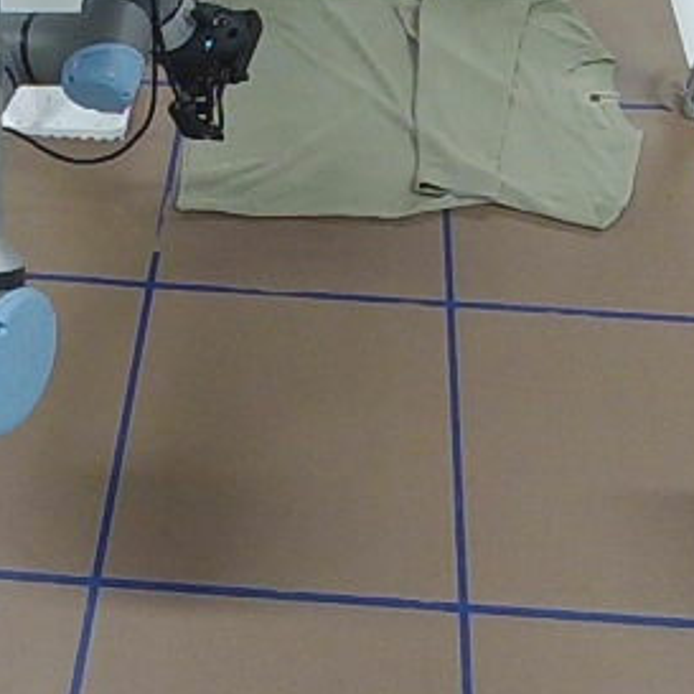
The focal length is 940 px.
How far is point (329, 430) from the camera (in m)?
1.127
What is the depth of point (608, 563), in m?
1.037
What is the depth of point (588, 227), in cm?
130.6
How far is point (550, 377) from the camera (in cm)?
117.6
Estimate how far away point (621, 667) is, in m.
0.971
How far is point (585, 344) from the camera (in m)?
1.201
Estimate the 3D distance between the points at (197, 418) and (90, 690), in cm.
32.8
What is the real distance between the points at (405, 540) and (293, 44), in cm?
85.6
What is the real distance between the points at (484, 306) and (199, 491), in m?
0.448
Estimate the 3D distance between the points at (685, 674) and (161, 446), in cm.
61.6
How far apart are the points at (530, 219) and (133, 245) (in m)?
0.554
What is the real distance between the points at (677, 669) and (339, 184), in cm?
74.9
